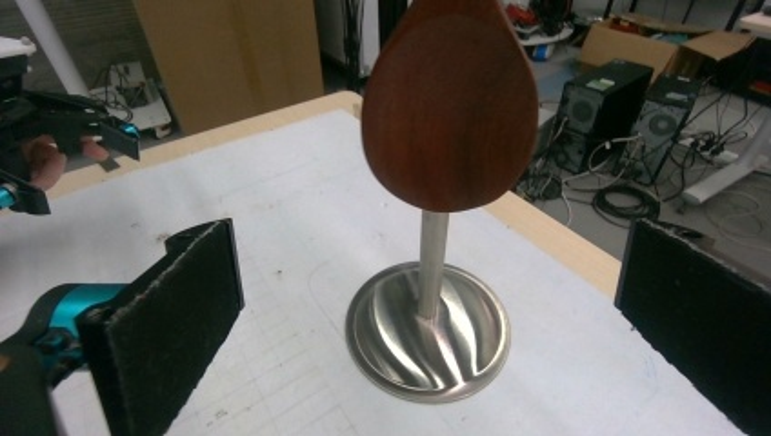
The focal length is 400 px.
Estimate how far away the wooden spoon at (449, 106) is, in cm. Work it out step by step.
Actual size: about 7.1 cm
Opposite edges: (364, 106), (537, 106)
Size in pixels = 537 - 364 = 173 px
Distance = focal length * actual size / size in pixels = 400 * 7.1 / 173 = 16.4 cm
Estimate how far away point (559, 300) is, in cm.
37.7
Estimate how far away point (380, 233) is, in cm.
45.7
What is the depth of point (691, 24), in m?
2.337
